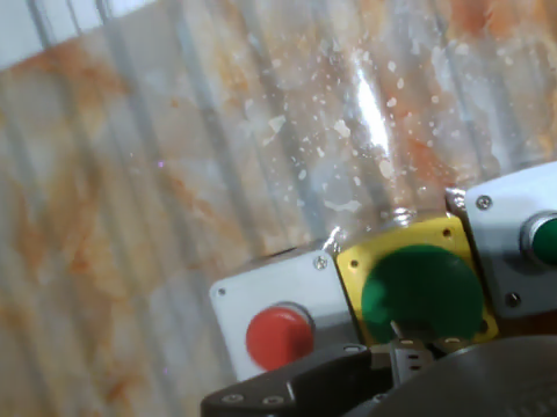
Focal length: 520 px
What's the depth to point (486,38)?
Point (486,38) sits about 32 cm away.
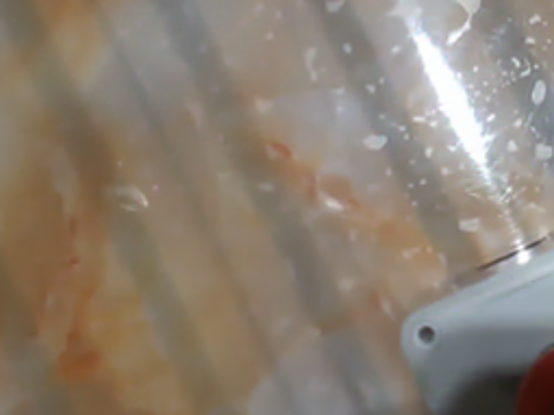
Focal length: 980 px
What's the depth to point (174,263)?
Point (174,263) sits about 32 cm away.
